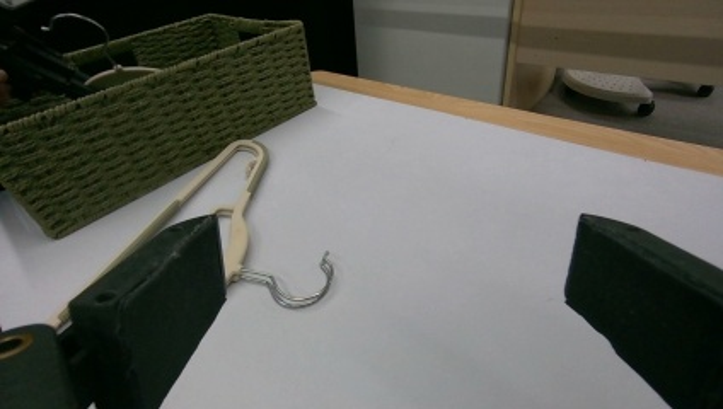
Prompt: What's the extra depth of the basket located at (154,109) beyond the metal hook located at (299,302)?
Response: Relative to the camera, the basket located at (154,109) is deeper than the metal hook located at (299,302) by 12.1 cm.

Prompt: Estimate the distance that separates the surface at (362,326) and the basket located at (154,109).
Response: The surface at (362,326) and the basket located at (154,109) are 32.9 cm apart.

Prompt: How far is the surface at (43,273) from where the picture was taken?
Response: The image puts the surface at (43,273) at a depth of 34.3 cm.

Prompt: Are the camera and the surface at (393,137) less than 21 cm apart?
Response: no

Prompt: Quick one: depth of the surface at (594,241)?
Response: The depth of the surface at (594,241) is 8.4 cm.

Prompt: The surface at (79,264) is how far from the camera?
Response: The distance between the lens and the surface at (79,264) is 34.6 cm.

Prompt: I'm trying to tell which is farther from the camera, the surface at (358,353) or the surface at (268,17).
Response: Of the surface at (358,353) and the surface at (268,17), the more distant from the viewpoint is the surface at (268,17).

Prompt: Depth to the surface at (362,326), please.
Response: In camera coordinates, the surface at (362,326) has a depth of 26.1 cm.

